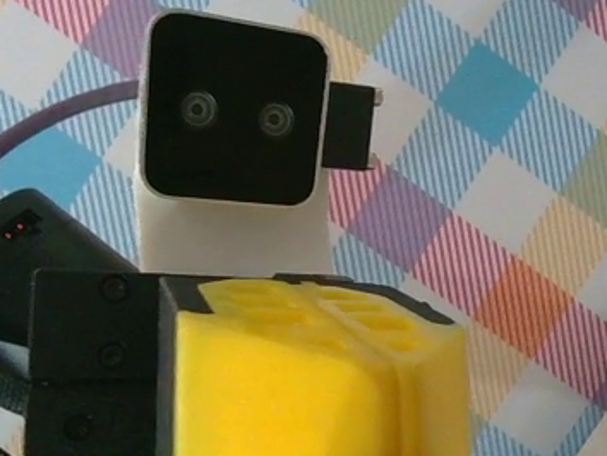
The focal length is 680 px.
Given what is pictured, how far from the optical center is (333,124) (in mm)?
173

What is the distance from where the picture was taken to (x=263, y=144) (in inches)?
6.49

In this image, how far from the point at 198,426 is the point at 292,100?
0.09m

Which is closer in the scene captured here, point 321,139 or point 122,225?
point 321,139

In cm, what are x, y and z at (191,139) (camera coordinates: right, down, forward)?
(-2.5, -2.0, 16.2)

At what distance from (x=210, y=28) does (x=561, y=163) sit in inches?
26.85

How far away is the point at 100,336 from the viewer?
152mm

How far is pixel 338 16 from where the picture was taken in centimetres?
78.0

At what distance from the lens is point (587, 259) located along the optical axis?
0.75 m

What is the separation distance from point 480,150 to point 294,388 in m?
0.71

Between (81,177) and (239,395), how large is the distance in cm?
71.6

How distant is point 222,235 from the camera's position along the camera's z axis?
0.576ft

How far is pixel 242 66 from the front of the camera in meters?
0.16

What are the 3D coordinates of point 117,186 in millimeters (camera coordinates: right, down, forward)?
(-198, -43, 767)

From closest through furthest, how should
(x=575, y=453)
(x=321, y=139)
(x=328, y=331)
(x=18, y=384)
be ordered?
(x=328, y=331) → (x=321, y=139) → (x=18, y=384) → (x=575, y=453)

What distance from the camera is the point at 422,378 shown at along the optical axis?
0.288 ft

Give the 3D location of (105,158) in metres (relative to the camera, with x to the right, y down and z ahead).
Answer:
(-0.211, -0.073, 0.770)

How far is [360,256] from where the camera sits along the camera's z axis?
76.4 cm

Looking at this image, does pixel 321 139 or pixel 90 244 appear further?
pixel 90 244

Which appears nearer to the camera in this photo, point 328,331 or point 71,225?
point 328,331

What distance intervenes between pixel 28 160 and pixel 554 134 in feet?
1.92

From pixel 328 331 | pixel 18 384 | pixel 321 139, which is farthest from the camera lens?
pixel 18 384

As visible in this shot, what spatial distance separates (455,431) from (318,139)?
0.09 metres
